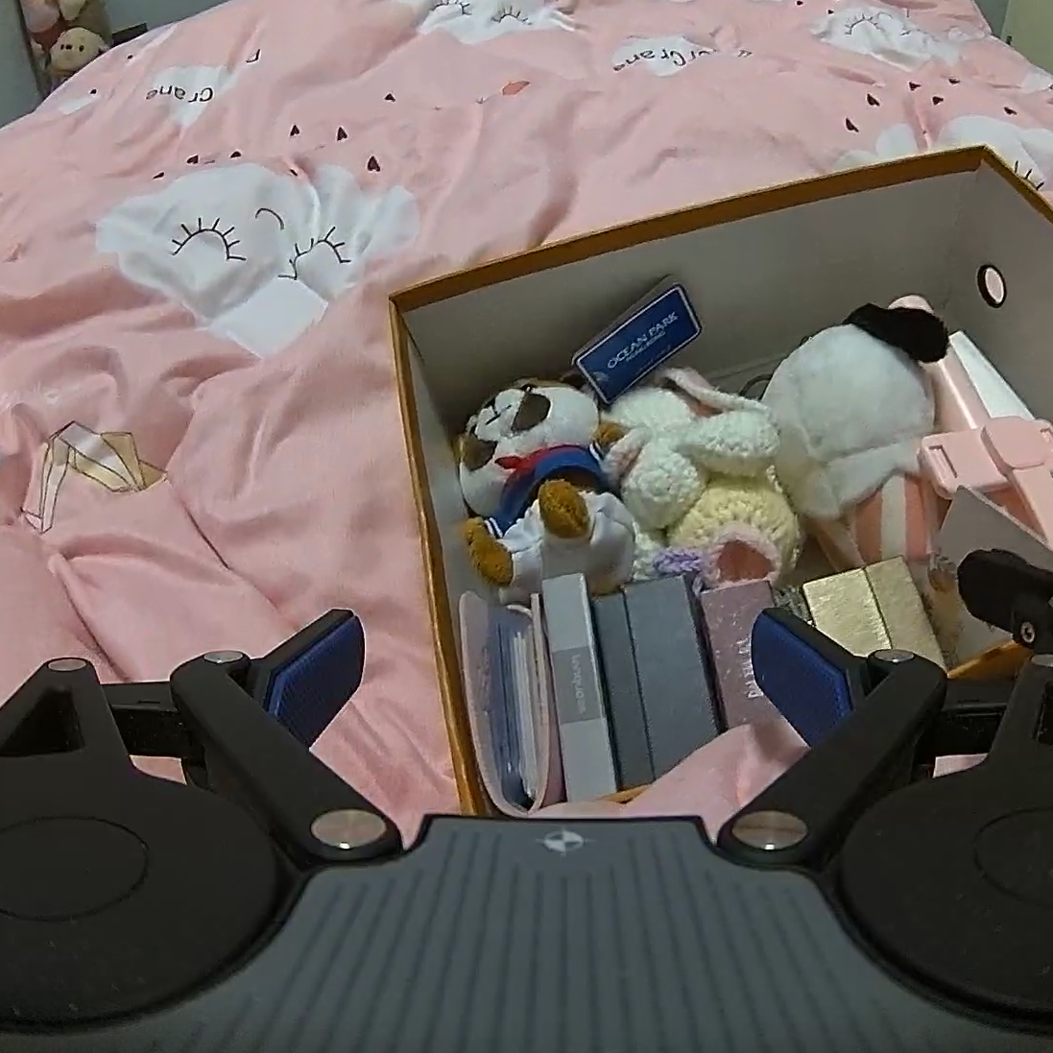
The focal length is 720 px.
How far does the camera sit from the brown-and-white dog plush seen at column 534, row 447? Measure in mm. 298 mm
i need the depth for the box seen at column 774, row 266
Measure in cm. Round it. 32 cm
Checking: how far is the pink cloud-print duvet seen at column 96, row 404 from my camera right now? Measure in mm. 350 mm
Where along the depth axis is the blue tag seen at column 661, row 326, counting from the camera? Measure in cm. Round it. 33 cm
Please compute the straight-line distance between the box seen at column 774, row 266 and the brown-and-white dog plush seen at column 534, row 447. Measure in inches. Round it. 6 in
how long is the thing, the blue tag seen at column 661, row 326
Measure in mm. 60 mm
